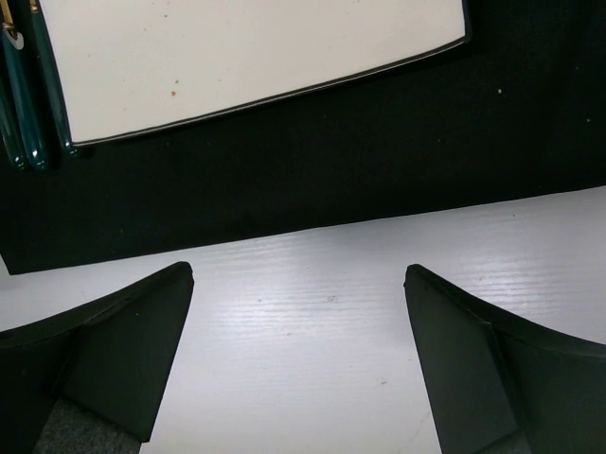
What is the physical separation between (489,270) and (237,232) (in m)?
0.140

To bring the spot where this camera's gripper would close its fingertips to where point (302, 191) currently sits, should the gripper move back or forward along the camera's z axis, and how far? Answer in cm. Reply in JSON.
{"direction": "forward", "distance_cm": 5.1}

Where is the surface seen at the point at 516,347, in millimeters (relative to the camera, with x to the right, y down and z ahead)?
(37, 23, 67)

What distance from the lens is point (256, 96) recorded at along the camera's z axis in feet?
0.611

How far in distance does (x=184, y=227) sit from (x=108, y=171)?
59 mm

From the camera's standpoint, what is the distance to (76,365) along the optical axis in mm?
80

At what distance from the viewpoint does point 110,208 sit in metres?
0.231

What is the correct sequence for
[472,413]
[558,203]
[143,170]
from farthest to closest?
[143,170] > [558,203] > [472,413]

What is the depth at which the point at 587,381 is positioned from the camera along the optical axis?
0.048 metres

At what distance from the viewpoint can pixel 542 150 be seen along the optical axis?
6.65 inches

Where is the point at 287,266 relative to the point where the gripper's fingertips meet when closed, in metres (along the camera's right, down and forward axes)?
(-0.009, 0.006, 0.074)

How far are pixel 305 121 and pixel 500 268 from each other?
128 mm

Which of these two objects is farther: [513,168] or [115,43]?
[115,43]

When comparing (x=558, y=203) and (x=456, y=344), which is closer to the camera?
(x=456, y=344)

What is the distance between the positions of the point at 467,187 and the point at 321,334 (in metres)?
0.120

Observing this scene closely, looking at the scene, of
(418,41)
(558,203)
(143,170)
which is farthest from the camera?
(143,170)

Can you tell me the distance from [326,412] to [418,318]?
0.479 feet

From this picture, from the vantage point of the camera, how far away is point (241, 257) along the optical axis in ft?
0.749

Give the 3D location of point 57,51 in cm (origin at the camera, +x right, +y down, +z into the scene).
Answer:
(-14.0, -9.5, 20.2)

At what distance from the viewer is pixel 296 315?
9.02 inches

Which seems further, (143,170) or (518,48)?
(143,170)

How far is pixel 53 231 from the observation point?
0.803ft

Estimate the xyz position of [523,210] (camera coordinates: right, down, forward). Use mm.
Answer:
(107, -7, 186)

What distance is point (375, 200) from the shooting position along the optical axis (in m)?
0.192

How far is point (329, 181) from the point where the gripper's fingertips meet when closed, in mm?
65

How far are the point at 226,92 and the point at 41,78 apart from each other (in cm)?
12.7

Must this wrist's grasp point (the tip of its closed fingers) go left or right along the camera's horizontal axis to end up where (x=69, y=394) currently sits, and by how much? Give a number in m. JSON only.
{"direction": "left", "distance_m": 0.045}
